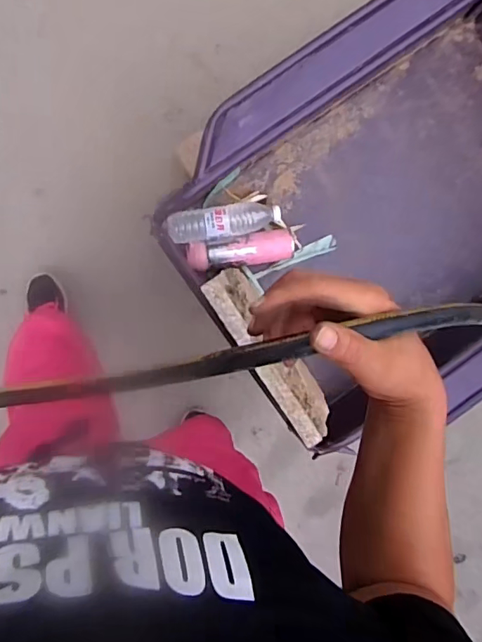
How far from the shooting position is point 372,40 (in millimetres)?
814

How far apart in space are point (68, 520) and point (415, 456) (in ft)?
0.812

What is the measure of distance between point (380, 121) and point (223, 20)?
24.17 inches

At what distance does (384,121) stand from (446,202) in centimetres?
20.8

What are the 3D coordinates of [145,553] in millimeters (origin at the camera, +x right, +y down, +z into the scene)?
(-48, 117, 257)

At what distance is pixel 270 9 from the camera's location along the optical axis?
1.359m

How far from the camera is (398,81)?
1.030m

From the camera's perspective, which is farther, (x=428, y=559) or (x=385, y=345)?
(x=428, y=559)

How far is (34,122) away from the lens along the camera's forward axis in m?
1.314

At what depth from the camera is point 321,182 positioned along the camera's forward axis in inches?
40.93

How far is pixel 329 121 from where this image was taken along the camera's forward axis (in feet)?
3.381

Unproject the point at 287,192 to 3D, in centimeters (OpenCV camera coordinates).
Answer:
(9.4, -25.9, 102.8)

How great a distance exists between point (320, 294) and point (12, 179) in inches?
48.19

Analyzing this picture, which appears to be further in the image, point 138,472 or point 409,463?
point 409,463

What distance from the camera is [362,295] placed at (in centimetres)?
32.8

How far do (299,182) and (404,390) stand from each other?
76.8 cm

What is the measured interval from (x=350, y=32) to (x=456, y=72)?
13.28 inches

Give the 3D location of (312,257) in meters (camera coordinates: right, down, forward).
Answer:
(0.146, -0.130, 1.045)

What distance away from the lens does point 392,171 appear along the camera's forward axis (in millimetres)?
1039

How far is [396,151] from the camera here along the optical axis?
1.037 metres

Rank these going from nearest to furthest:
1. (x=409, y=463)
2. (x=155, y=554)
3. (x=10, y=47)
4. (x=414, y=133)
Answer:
(x=155, y=554) → (x=409, y=463) → (x=414, y=133) → (x=10, y=47)

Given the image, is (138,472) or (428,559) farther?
(428,559)

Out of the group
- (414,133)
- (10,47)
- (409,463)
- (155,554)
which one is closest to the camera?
(155,554)
